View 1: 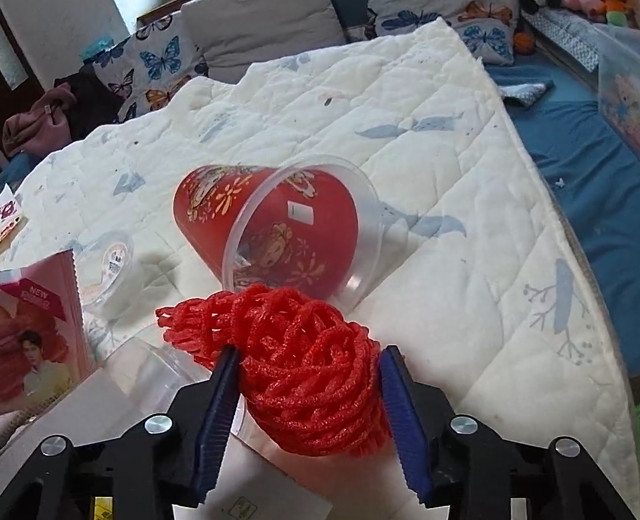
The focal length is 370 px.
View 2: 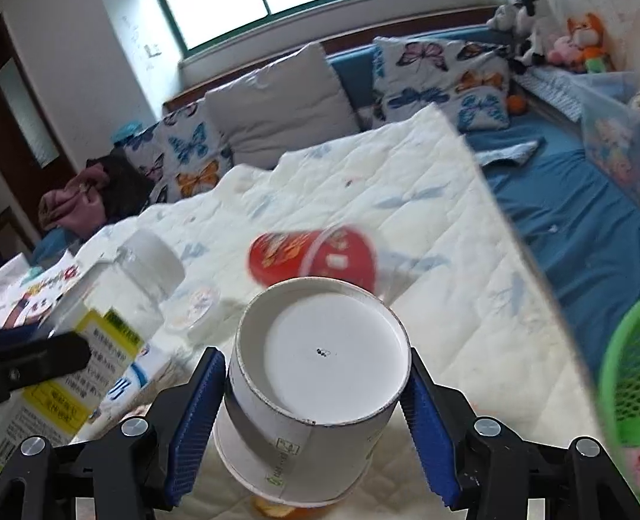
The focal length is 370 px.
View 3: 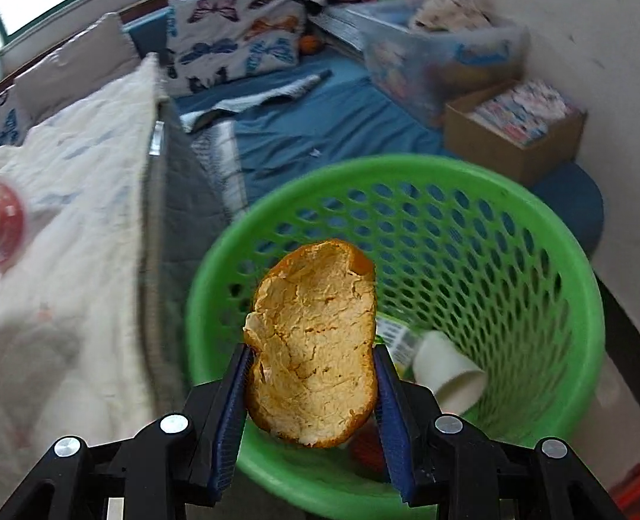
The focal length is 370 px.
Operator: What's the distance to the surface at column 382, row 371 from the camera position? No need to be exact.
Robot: 10 centimeters
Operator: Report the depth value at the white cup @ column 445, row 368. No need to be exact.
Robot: 35 centimeters
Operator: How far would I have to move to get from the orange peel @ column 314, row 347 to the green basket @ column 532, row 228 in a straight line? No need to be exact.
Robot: 22 centimeters
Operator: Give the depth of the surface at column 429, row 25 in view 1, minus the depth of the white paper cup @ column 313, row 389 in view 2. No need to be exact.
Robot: 31 centimeters
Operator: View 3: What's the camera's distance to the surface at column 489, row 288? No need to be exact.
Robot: 32 centimeters
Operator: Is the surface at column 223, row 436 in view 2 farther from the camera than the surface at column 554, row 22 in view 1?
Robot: nope
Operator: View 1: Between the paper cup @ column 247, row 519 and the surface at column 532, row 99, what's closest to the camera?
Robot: the paper cup @ column 247, row 519
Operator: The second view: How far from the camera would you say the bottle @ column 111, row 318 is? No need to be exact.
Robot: 15 centimeters
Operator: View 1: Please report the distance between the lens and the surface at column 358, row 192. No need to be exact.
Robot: 18 centimeters
